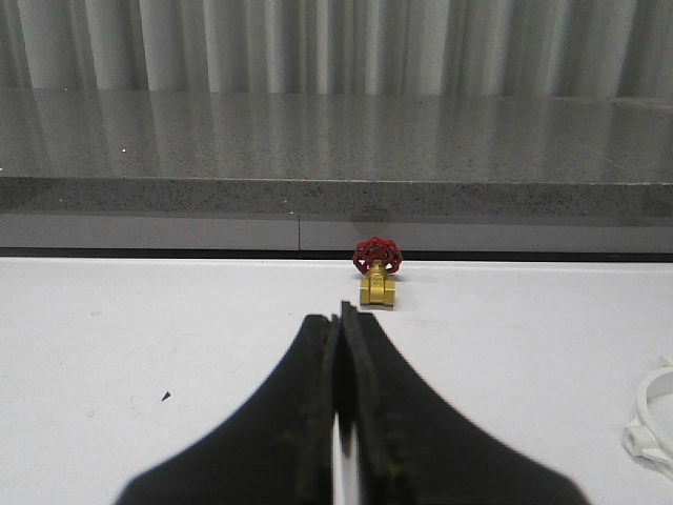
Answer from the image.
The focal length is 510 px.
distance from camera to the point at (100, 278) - 553 millimeters.
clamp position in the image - (651, 424)
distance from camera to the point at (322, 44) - 1012 millimeters.
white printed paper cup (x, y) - No white printed paper cup visible.
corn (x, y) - Corn not visible.
